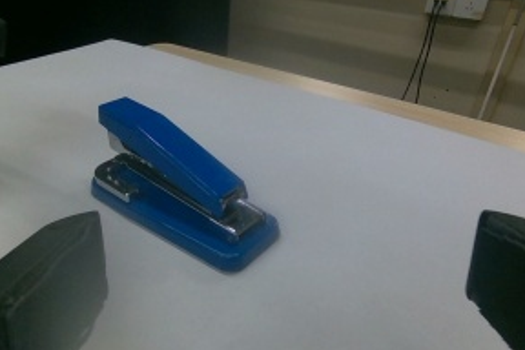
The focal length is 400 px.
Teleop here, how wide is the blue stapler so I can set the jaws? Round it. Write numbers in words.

Six centimetres.

